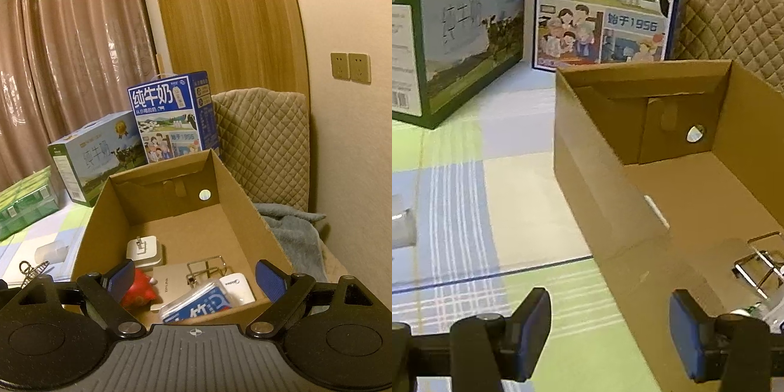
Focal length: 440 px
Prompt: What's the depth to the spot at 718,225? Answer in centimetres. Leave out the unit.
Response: 42.9

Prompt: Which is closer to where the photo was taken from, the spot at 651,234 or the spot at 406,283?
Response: spot at 651,234

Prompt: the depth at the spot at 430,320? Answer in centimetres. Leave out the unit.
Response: 32.2

